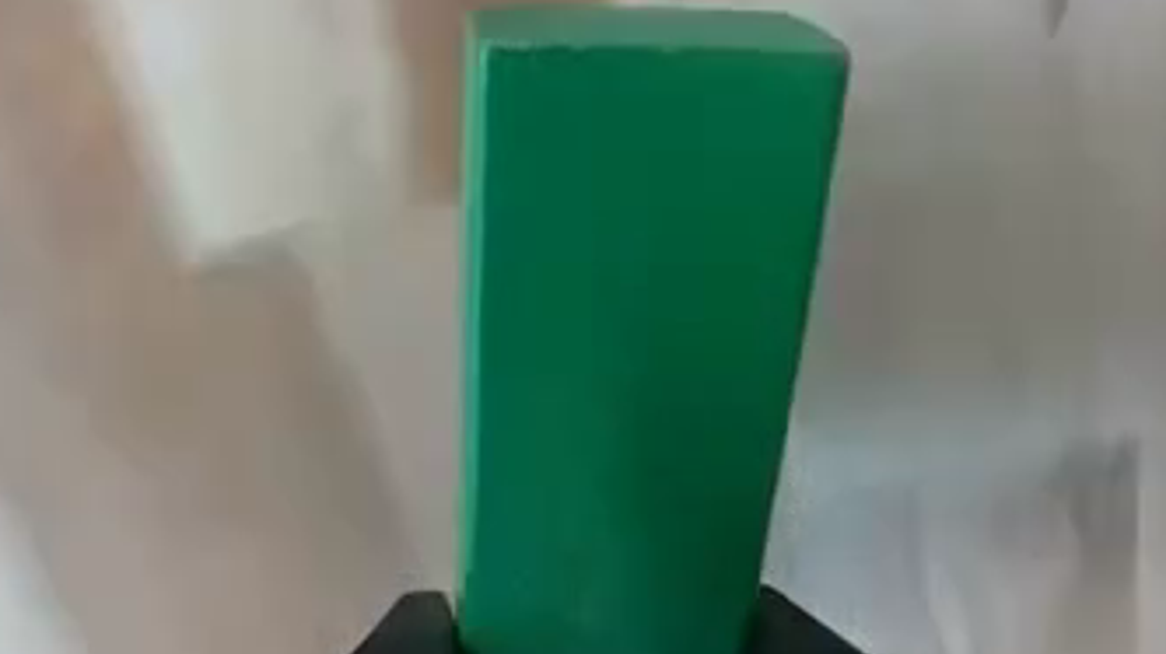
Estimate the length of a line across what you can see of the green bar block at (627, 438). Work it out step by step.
Actual size ≈ 2.3 cm
Edges: (465, 436), (781, 440)
Size in pixels = √((781 - 465)² + (440 - 436)²) = 316 px
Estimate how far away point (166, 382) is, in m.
0.12
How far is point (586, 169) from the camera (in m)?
0.07
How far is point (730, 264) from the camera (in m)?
0.08
